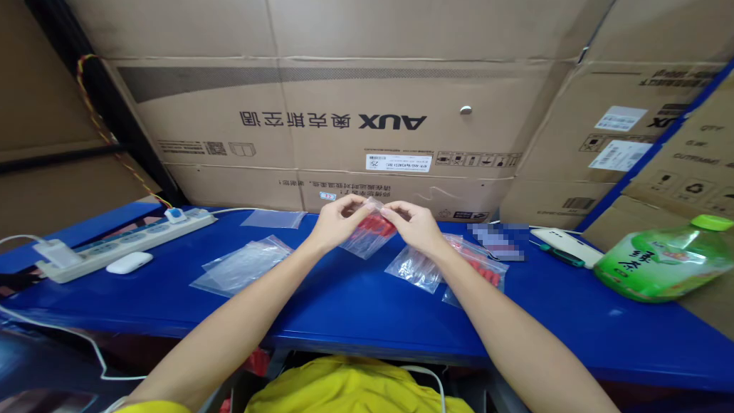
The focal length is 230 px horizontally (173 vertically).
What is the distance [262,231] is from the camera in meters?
0.550

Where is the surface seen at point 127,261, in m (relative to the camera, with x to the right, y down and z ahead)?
(-0.462, 0.141, 0.425)

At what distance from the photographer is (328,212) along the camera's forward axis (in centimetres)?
37.3

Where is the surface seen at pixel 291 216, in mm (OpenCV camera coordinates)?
(-207, 36, 616)

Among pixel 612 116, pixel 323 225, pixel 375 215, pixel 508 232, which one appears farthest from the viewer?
pixel 508 232

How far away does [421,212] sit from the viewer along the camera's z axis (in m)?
0.370

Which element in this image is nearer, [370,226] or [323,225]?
[323,225]

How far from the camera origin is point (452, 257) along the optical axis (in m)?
0.334

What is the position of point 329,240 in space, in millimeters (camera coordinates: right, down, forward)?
(-58, 71, 351)

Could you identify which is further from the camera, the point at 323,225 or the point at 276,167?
the point at 276,167

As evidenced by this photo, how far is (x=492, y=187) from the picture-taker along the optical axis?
55.8cm

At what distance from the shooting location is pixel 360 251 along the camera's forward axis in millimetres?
441

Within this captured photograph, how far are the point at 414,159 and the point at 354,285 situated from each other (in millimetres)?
369

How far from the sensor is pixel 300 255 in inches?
13.09

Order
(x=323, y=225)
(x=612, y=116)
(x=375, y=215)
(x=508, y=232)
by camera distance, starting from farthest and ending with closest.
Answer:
(x=508, y=232), (x=612, y=116), (x=375, y=215), (x=323, y=225)

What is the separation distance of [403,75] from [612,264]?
588 millimetres

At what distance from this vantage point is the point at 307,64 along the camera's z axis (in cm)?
41.1

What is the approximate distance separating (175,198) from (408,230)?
691mm

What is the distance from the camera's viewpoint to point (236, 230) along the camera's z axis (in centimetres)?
55.2

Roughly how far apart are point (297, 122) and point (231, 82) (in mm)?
148

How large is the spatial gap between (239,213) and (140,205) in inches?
12.11

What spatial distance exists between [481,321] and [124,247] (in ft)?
2.202
